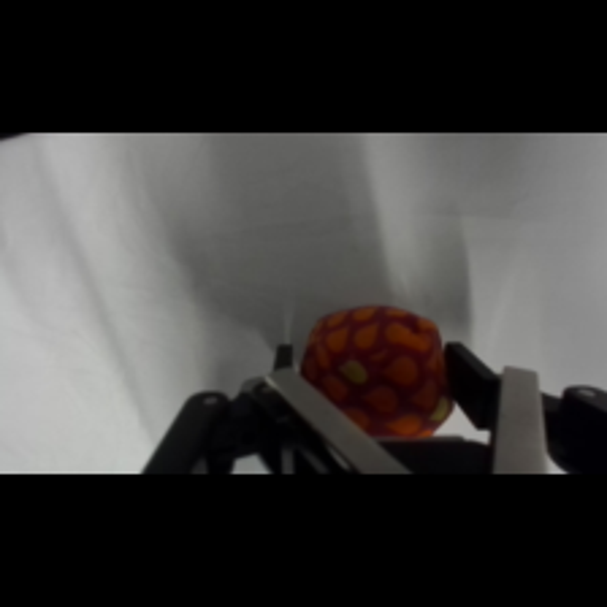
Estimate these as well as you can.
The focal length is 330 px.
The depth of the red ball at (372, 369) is 123 mm.
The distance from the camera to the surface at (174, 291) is 165 mm.
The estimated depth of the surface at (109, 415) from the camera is 178 mm.
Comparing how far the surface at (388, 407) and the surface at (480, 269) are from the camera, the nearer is the surface at (388, 407).
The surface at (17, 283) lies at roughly 161 mm from the camera.
